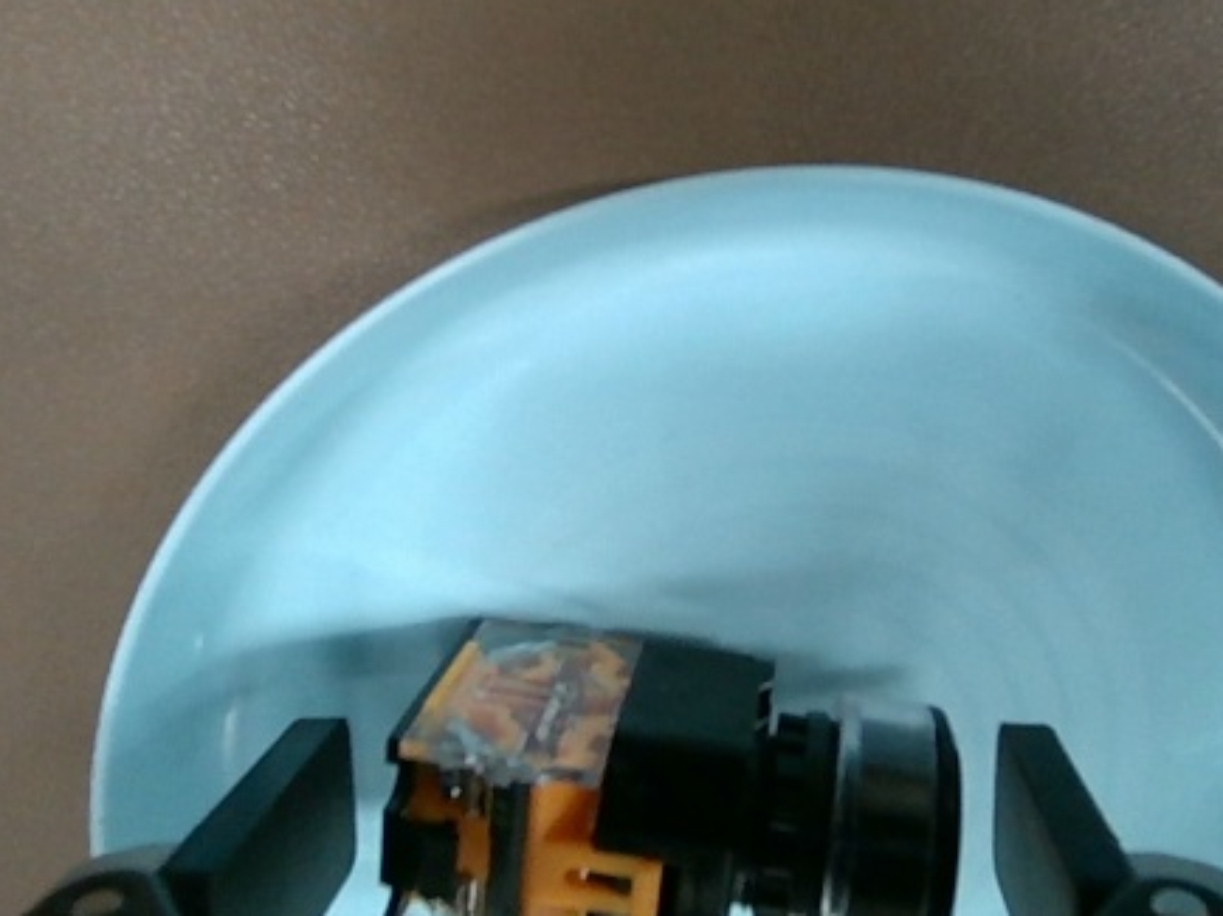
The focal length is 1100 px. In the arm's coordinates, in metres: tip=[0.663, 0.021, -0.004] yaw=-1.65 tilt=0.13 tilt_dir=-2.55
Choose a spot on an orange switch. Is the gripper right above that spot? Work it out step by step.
Orange switch: at (646, 796)
Where the gripper would land: (673, 782)
Error right in the picture ≈ -0.004 m
Error up in the picture ≈ 0.020 m
Picture right, in the arm's axes = (cos(yaw), sin(yaw)) = (cos(-1.65), sin(-1.65)) = (-0.079, -0.997)
Picture up, in the arm's axes = (-sin(yaw), cos(yaw)) = (0.997, -0.079)
Move = error right × picture right + error up × picture up = -0.004 × (-0.079, -0.997) + 0.020 × (0.997, -0.079) = (0.020, 0.002) m
Target = tip + move = (0.663, 0.021) + (0.020, 0.002) = (0.683, 0.023) m
Length of the move = √(0.020² + 0.002²) = 0.02010 m
Lined up (within 0.02 m)? 0.02010 ≥ 0.02, so no
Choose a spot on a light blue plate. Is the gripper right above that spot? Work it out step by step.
Light blue plate: at (962, 412)
Where the gripper would land: (673, 782)
Error right in the picture ≈ 0.041 m
Error up in the picture ≈ 0.056 m
Picture right, in the arm's axes = (cos(yaw), sin(yaw)) = (cos(-1.65), sin(-1.65)) = (-0.079, -0.997)
Picture up, in the arm's axes = (-sin(yaw), cos(yaw)) = (0.997, -0.079)
Move = error right × picture right + error up × picture up = 0.041 × (-0.079, -0.997) + 0.056 × (0.997, -0.079) = (0.053, -0.045) m
Target = tip + move = (0.663, 0.021) + (0.053, -0.045) = (0.716, -0.024) m
Length of the move = √(0.053² + (-0.045)²) = 0.070 m
Lined up (within 0.02 m)? 0.070 ≥ 0.02, so no
